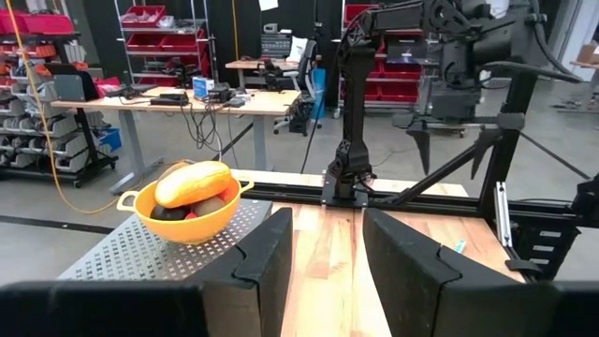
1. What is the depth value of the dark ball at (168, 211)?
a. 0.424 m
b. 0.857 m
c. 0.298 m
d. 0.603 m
a
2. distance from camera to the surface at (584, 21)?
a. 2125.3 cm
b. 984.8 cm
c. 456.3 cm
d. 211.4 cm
c
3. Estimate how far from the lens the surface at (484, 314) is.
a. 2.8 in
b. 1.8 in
b
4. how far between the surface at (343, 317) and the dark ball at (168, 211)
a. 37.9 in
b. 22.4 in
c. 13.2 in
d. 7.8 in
c
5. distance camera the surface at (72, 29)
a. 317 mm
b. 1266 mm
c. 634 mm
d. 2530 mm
d
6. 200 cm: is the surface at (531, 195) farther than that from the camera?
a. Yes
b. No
a
